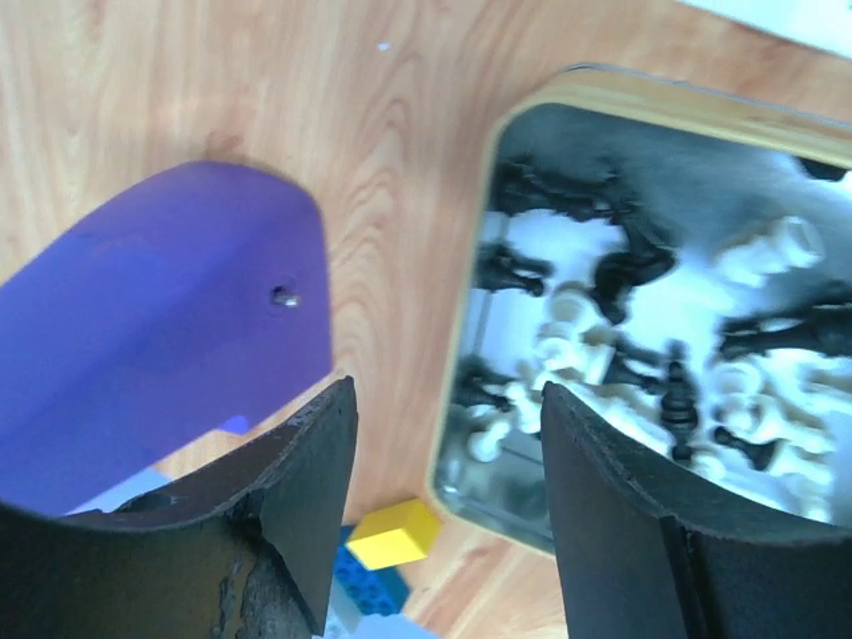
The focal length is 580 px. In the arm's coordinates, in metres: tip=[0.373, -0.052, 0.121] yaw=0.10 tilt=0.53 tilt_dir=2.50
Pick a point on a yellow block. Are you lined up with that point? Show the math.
Yellow block: at (394, 535)
Spot straight below the gripper: (553, 244)
Error right in the picture ≈ -0.069 m
Error up in the picture ≈ -0.183 m
Picture right, in the arm's axes = (cos(yaw), sin(yaw)) = (cos(0.10), sin(0.10)) = (0.995, 0.100)
Picture up, in the arm's axes = (-sin(yaw), cos(yaw)) = (-0.100, 0.995)
Move = error right * picture right + error up * picture up = -0.069 * (0.995, 0.100) + (-0.183) * (-0.100, 0.995) = (-0.050, -0.189) m
New position = tip + move = (0.373, -0.052) + (-0.050, -0.189) = (0.323, -0.241) m
Length of the move = sqrt((-0.050)^2 + (-0.189)^2) = 0.196 m
Lined up (within 0.02 m)? 0.196 >= 0.02, so no
